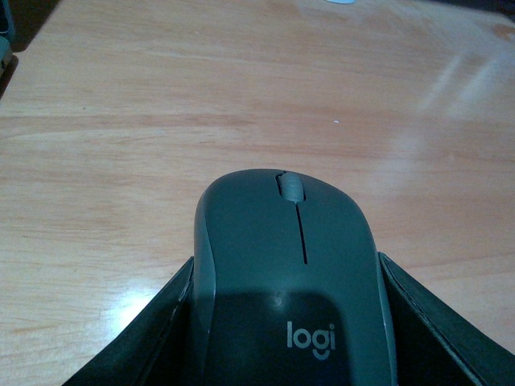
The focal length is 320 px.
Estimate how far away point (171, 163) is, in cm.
15.1
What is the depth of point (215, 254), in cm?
8.4
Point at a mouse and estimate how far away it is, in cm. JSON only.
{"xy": [290, 310], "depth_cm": 7.4}
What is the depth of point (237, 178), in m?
0.111
